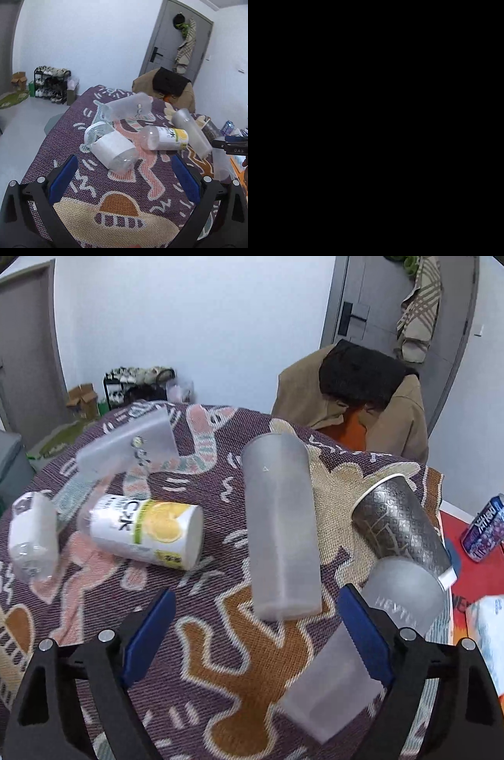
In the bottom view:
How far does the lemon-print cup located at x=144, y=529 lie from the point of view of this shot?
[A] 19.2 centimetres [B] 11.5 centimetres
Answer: A
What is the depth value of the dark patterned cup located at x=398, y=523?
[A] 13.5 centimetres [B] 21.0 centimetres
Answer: B
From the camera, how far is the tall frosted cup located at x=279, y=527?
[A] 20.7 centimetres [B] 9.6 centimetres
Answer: A
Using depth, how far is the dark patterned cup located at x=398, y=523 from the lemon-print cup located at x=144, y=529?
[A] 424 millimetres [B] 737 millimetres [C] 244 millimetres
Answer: C
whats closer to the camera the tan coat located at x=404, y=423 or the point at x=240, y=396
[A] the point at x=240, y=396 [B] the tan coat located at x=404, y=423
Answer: B
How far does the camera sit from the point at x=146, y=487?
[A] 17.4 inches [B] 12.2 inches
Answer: B
